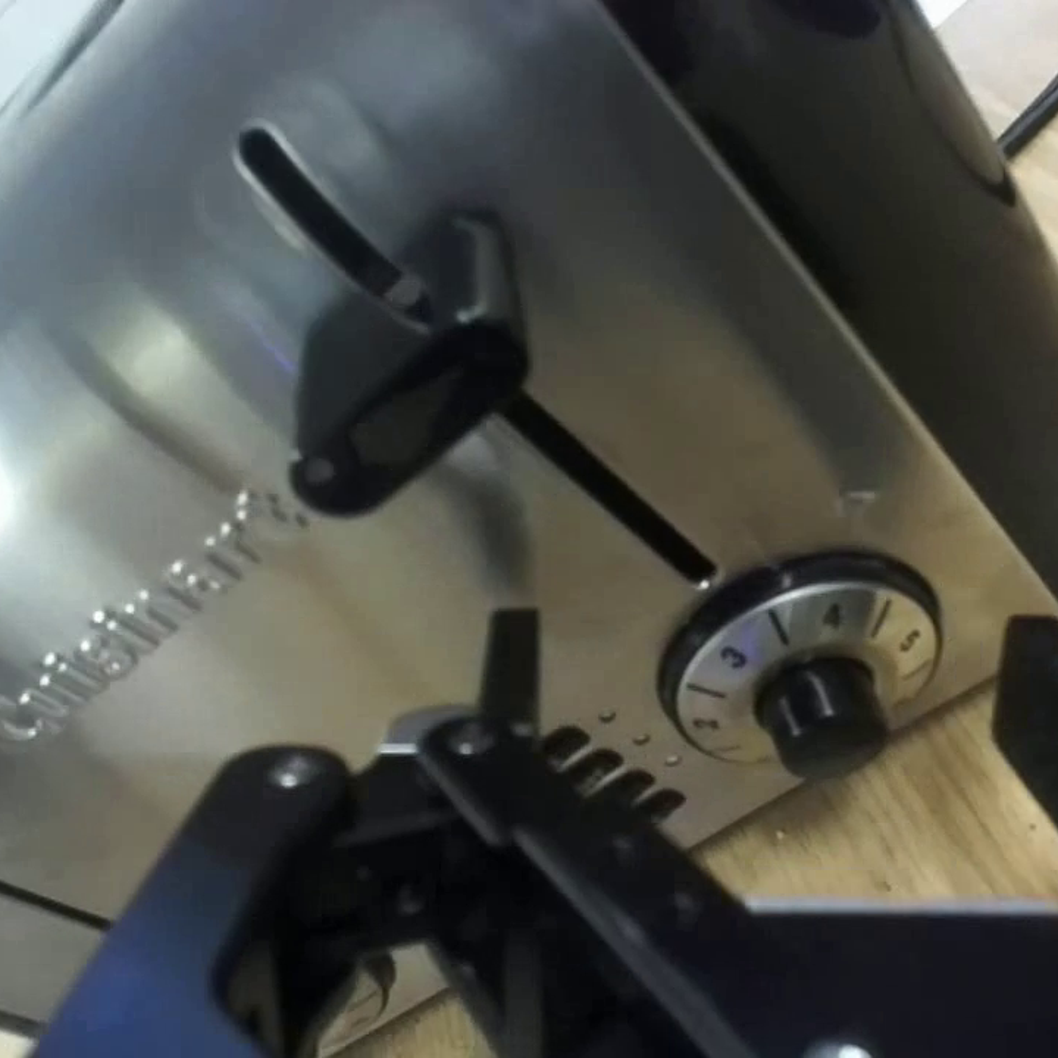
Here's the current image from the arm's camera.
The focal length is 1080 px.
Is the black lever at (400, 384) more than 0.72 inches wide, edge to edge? yes
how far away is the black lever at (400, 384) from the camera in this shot 4.3 inches
